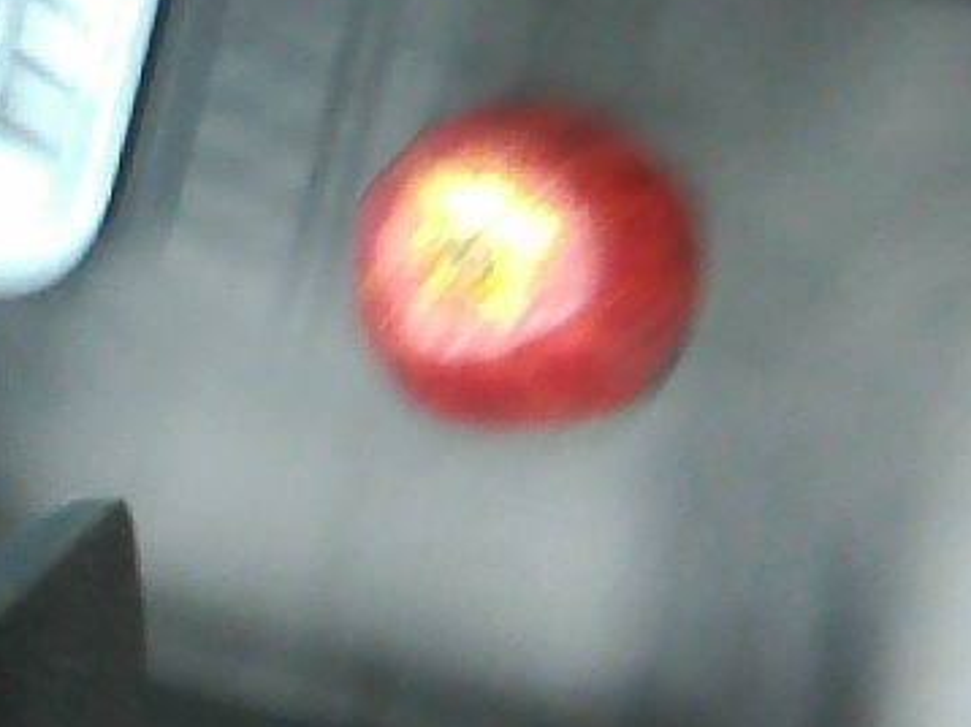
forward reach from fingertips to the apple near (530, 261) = 13 cm
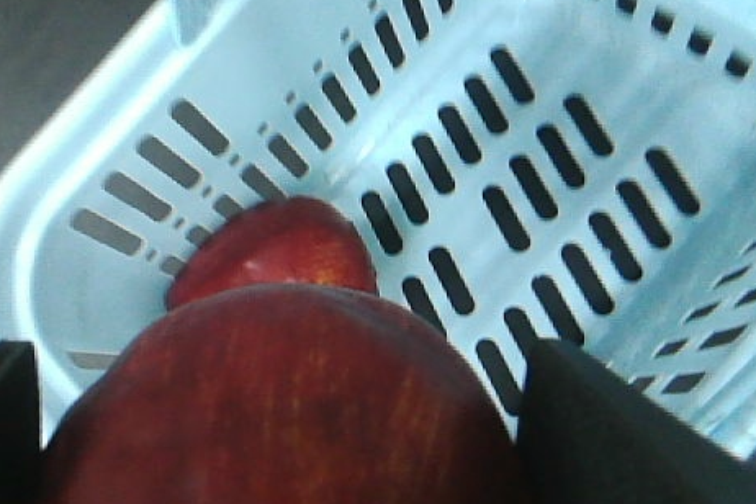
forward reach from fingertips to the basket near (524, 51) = 27 cm
